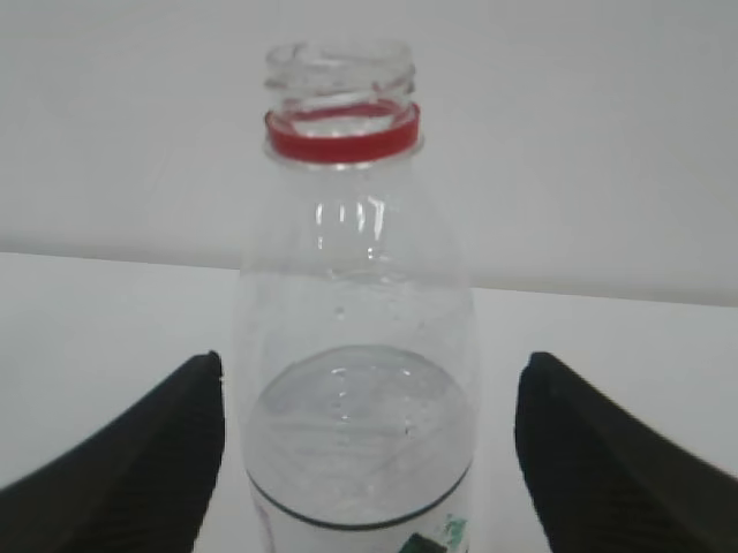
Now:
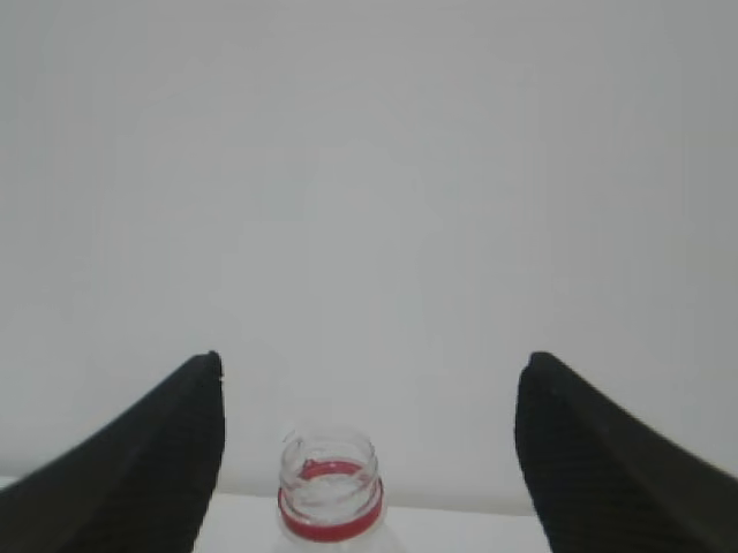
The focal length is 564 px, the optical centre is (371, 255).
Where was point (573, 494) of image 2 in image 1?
on the gripper
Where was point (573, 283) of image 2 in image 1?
[643, 19]
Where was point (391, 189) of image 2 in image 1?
out of view
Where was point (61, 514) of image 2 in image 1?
on the gripper
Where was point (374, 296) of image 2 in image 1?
[393, 41]
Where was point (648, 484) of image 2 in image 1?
on the gripper
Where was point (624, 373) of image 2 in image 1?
[685, 137]
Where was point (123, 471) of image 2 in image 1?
on the gripper
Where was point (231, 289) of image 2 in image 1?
[221, 34]
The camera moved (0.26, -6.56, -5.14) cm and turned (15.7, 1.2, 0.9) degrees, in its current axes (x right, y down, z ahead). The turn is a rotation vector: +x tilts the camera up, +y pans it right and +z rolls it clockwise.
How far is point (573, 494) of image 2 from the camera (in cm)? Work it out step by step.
In image 1: it moves with the camera, so can't triangulate
Depth by eye ≈ 9.1 cm
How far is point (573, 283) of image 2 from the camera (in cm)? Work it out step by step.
In image 1: (643, 19)
Lens distortion: small
Corrected for the turn = (643, 19) rotated by (-15.7, -1.2, -0.9) degrees = (608, 183)
Parallax in y = 183 - 283 = -100 px
Pixels from centre = 183 - 255 = -72 px
Depth = (focal length * move down - pixels from centre * move ahead) / parallax = (564 * (-6.56) - (-72) * (-5.14)) / (-100) = (-3699.84 - 370.08) / (-100) = -4069.92 / (-100) = 40.7 cm
